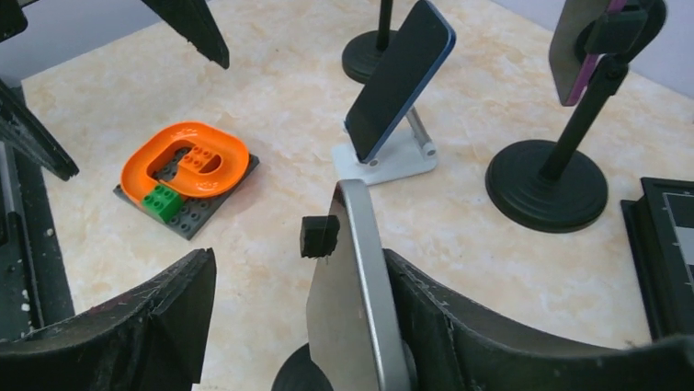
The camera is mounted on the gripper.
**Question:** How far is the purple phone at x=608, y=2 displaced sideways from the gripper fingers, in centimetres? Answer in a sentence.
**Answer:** The side offset from the fingertips to the purple phone at x=608, y=2 works out to 18.3 centimeters right.

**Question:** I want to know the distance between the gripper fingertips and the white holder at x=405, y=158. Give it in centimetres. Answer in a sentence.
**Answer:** Measured from the fingertips, the white holder at x=405, y=158 is 32.8 centimeters away.

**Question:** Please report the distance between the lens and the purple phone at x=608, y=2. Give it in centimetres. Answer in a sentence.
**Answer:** In camera coordinates, the purple phone at x=608, y=2 has a depth of 23.0 centimeters.

